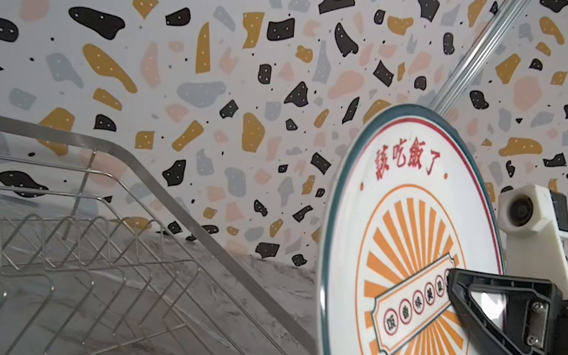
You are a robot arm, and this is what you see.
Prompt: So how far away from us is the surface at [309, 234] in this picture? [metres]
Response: 0.874m

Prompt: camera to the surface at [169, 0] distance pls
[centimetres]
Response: 54.5cm

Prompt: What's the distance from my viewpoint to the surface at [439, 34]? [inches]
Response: 30.4in

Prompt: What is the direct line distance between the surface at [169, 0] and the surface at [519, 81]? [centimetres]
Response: 63.0cm

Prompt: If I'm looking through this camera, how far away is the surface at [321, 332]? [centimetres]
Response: 12.7cm

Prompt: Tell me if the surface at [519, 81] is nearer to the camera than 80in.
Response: Yes

